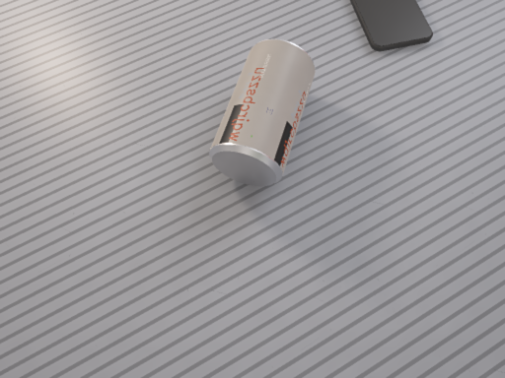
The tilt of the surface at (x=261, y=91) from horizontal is 5 degrees.
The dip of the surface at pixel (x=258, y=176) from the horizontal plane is 90 degrees.
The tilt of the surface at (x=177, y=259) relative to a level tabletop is 0 degrees.
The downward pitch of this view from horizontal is 66 degrees.
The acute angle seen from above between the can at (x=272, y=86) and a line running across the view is 73 degrees.
